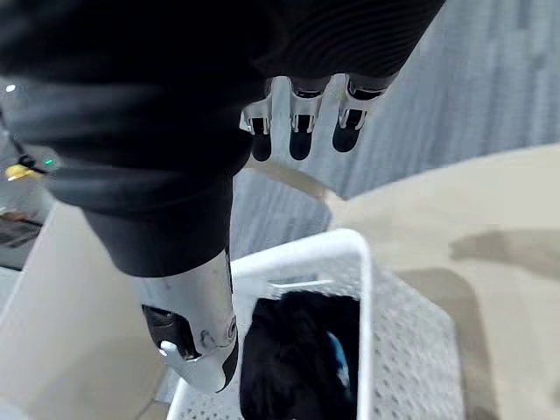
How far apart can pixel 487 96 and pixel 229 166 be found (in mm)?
876

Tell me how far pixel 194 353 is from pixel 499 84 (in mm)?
905

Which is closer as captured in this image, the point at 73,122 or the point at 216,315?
the point at 73,122

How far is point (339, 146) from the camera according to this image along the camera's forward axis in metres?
0.181

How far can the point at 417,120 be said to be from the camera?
0.805 metres

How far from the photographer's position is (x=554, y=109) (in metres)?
0.547

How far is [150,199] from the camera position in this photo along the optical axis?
51mm

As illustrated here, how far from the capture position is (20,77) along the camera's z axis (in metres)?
0.042

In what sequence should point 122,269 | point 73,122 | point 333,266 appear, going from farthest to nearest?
point 333,266, point 122,269, point 73,122

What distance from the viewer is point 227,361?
3.69 inches

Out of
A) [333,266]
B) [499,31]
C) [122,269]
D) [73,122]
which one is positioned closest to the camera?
[73,122]

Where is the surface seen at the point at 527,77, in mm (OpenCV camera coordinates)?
(599, -336, 611)

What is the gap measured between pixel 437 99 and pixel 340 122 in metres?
0.820

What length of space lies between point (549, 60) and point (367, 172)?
483mm

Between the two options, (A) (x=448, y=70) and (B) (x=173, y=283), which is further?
(A) (x=448, y=70)

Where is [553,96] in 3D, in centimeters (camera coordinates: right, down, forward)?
(60.5, -26.6, 55.5)

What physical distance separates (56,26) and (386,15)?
6.8 cm

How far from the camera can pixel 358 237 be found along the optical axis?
7.76 inches

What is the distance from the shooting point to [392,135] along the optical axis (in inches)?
33.77

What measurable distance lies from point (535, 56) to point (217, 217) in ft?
3.037

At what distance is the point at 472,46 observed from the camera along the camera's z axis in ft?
2.464

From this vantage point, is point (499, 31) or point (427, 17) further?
point (499, 31)

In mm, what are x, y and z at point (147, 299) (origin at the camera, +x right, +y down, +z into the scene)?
(-34, 21, 71)
